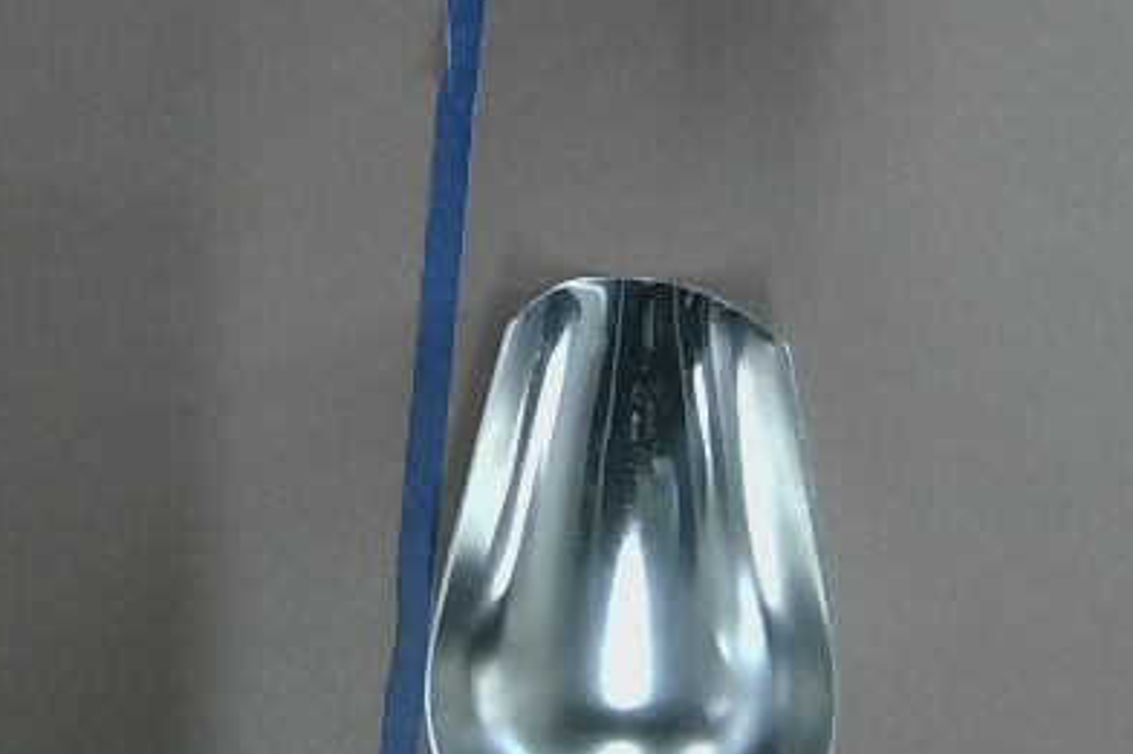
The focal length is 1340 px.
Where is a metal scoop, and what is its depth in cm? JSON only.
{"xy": [637, 587], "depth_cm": 33.2}
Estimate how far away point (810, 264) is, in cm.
34.6
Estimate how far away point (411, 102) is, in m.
0.343
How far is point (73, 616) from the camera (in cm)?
34.9
